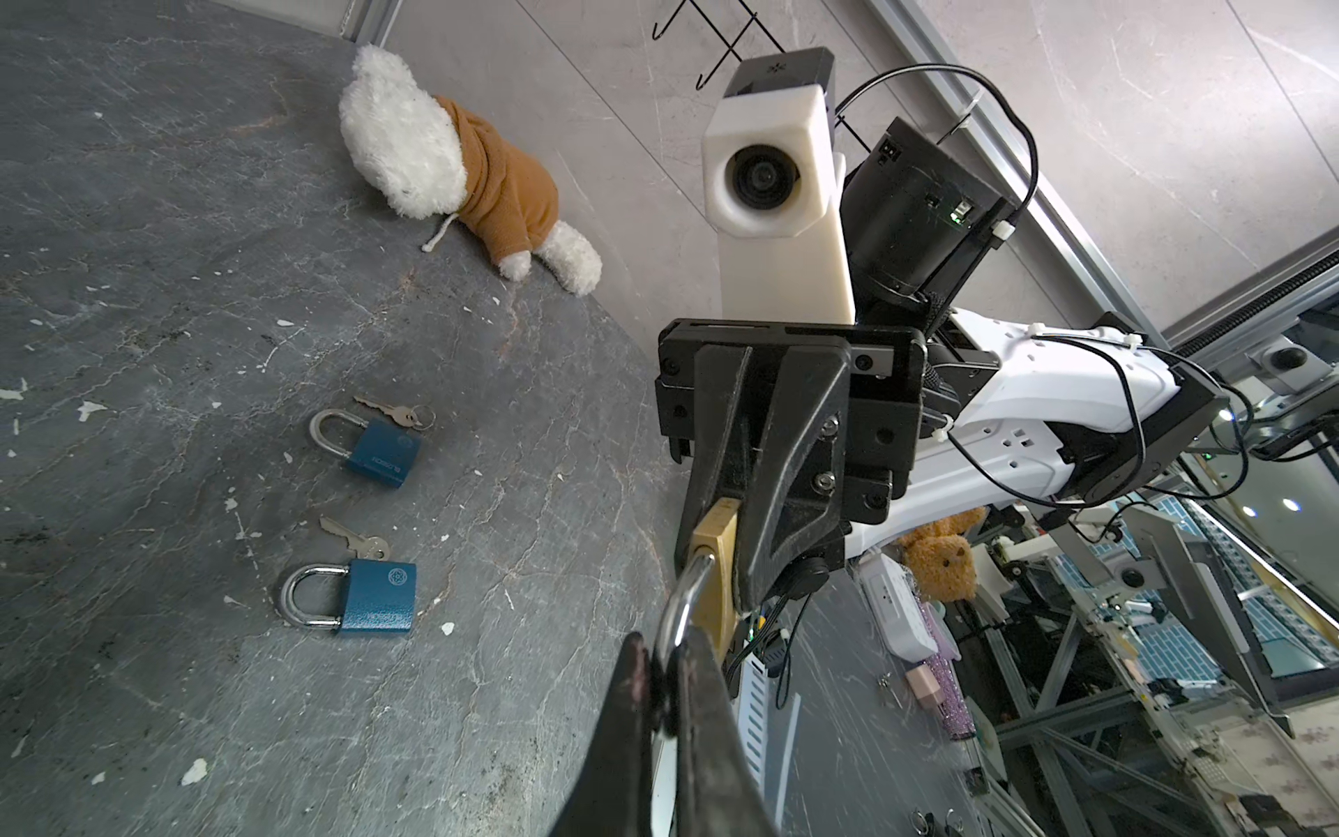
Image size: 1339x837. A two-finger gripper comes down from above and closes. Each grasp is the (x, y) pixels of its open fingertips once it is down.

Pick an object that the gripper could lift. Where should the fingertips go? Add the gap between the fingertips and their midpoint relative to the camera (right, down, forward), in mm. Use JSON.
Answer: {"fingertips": [[358, 508], [394, 412]], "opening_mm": 77, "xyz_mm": [-195, 37, 313]}

